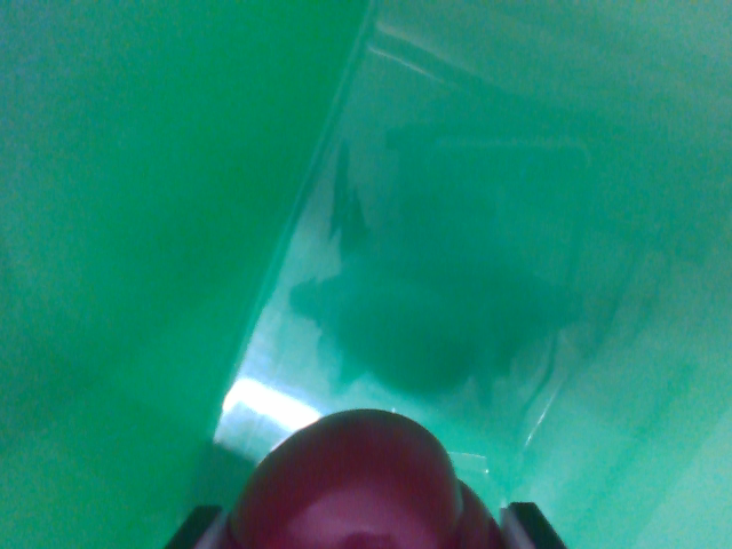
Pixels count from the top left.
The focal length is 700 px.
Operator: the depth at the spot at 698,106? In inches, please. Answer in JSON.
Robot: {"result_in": 7.1}
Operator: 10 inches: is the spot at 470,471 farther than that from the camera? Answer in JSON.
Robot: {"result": false}
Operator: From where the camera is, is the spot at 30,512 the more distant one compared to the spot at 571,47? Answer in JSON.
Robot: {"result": false}
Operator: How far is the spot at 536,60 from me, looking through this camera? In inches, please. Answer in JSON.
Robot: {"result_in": 7.1}
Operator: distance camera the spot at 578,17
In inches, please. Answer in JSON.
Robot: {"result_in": 7.0}
